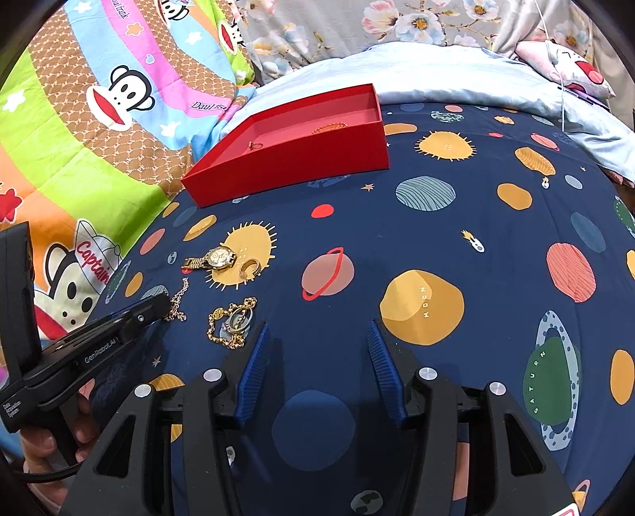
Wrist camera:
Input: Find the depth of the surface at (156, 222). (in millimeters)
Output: Depth: 335 millimeters.
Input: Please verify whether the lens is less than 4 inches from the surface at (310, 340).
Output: no
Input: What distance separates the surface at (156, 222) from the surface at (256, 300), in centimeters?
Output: It comes to 29.9 centimeters.
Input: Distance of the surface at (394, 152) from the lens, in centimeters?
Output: Around 23.4 centimeters.
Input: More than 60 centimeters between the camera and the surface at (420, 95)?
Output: no
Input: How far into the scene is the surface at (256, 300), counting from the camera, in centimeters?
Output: 16.3 centimeters, roughly.
